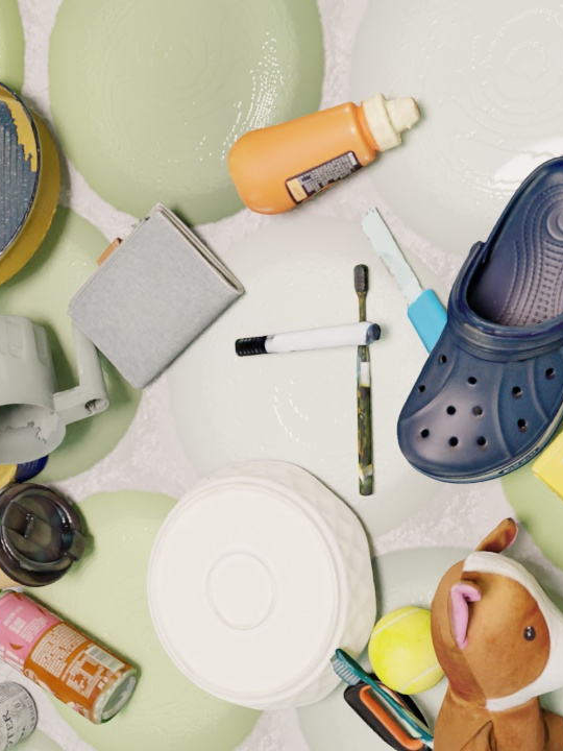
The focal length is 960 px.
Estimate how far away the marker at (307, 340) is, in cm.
76.0
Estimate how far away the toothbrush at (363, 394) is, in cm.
75.9
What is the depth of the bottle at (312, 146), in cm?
72.9
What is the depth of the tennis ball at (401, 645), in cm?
74.4
